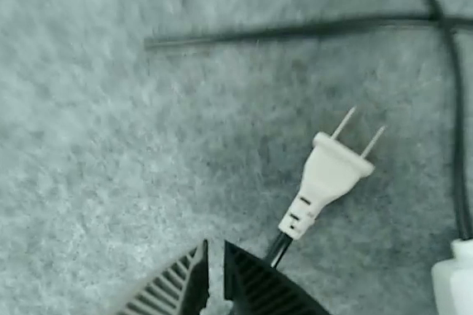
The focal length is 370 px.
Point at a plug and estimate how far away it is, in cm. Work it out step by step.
Pixel: (333, 169)
Opposite edges: (310, 153), (345, 193)
Size in pixels = √((345 - 310)² + (193 - 153)²) = 53 px
True size ≈ 1.9 cm
Depth = focal length × true size / size in pixels = 370 × 1.9 / 53 = 13.3 cm
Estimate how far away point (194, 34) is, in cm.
15.2
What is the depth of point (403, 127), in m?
0.145
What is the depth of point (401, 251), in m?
0.147
